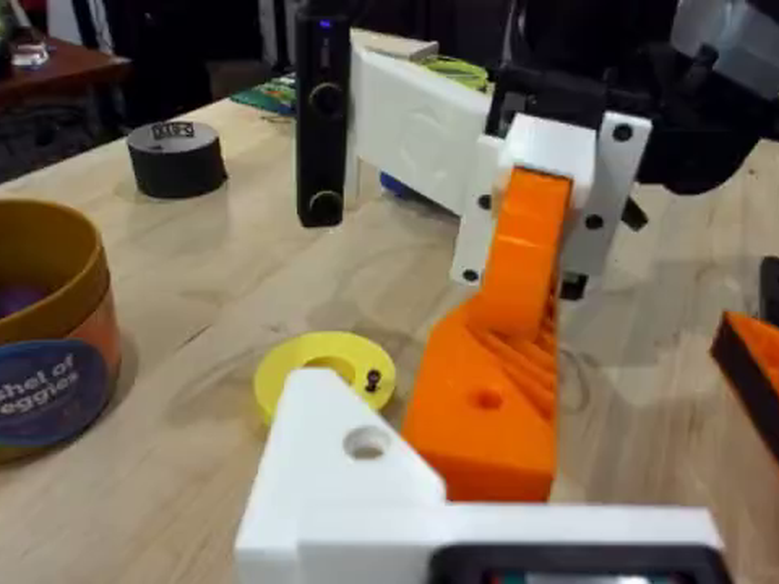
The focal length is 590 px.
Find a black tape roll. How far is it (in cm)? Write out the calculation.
Pixel: (174, 146)
Edges: (133, 169), (220, 150)
Apparent size = sqrt((220 - 133)^2 + (169 - 150)^2) = 89 px
Actual size: about 8.2 cm
Distance = focal length * actual size / apparent size = 590 * 8.2 / 89 = 54.4 cm
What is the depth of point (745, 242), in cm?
60.0
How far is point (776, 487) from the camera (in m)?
0.351
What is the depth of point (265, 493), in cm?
11.8
